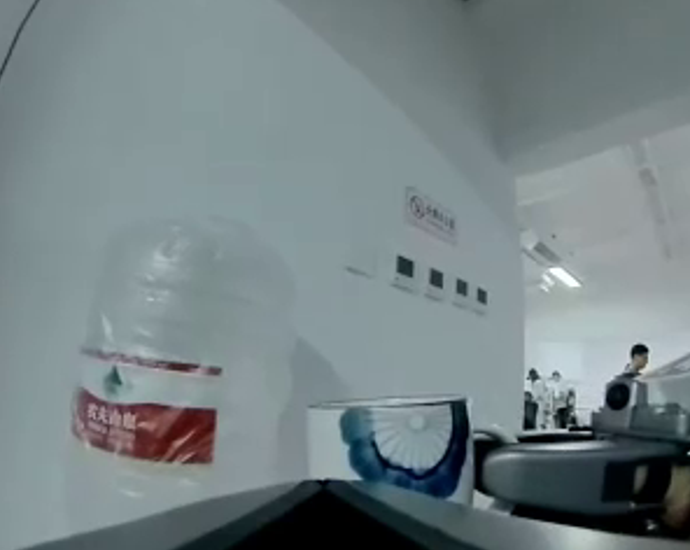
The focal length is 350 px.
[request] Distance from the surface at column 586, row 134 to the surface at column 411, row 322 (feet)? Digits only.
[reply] 4.1
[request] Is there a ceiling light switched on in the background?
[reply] Yes, a ceiling light is glowing in the background.
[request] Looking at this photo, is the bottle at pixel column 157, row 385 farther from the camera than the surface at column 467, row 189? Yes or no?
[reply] no
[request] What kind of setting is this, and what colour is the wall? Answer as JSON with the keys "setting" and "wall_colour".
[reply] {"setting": "indoor room", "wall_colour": "white"}
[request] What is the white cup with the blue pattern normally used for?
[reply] It is normally used for holding drinks.
